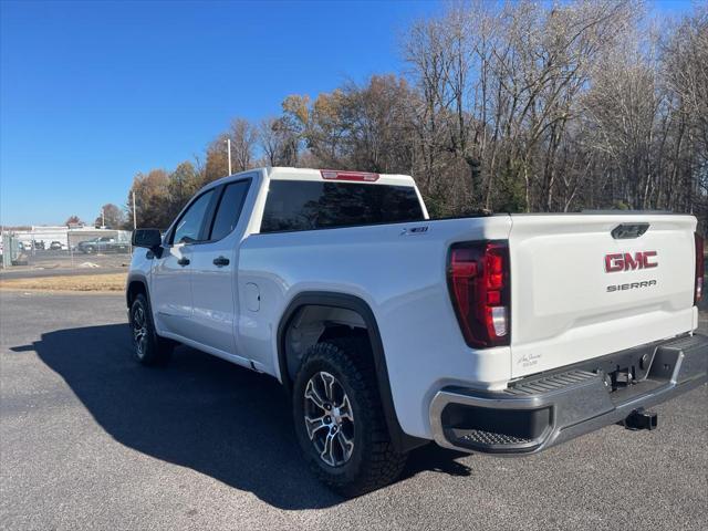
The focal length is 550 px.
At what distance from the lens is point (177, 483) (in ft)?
11.5

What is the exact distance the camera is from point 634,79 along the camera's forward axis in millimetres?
24969

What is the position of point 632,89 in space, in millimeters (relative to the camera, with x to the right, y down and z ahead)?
(12594, -7987, 25047)

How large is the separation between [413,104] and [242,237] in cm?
2568

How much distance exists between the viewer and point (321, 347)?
11.1 ft

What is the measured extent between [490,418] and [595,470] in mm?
1587

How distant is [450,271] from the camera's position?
2527mm

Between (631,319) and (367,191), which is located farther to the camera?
(367,191)

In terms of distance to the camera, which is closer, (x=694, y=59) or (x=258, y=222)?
(x=258, y=222)

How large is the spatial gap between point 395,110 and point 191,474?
30.2 m

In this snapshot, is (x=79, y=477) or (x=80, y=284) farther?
(x=80, y=284)

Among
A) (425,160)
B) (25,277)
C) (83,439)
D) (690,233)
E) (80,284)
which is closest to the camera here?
(690,233)

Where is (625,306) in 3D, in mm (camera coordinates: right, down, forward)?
(1488, 227, 3031)

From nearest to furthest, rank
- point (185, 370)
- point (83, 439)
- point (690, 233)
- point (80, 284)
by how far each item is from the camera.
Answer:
point (690, 233)
point (83, 439)
point (185, 370)
point (80, 284)

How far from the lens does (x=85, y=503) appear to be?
3.27 metres

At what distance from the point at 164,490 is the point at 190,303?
206 cm

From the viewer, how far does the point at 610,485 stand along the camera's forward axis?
3354 millimetres

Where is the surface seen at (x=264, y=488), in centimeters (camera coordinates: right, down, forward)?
(-55, 138, 343)

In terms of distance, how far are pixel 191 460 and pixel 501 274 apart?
8.63 feet

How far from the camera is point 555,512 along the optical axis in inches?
120

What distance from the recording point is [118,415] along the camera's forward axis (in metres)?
4.87

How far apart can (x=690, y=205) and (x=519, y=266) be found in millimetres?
29777

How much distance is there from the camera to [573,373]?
276cm
